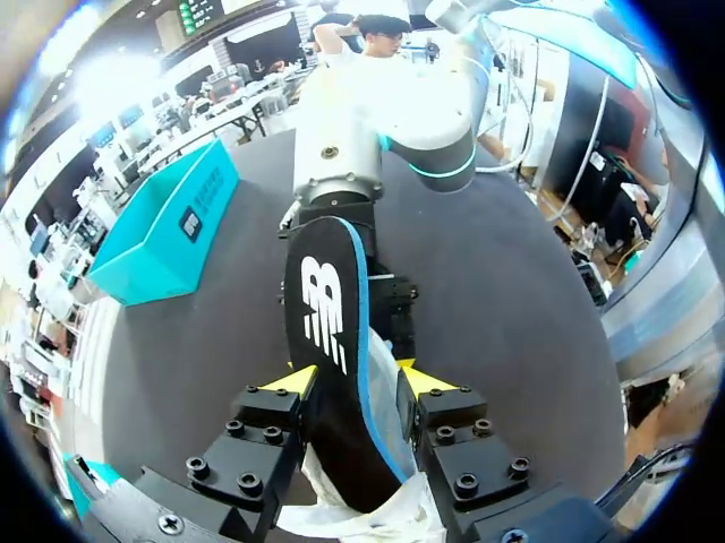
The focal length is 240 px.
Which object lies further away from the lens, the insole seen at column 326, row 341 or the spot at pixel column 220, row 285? spot at pixel column 220, row 285
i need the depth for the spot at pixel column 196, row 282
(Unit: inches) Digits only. 14.2
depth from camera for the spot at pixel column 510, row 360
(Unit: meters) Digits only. 0.229
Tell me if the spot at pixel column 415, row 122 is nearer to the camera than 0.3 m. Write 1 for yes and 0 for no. 1
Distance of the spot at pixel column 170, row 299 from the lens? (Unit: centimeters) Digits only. 35.5
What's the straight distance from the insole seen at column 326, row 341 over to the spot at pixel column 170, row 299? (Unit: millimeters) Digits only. 420
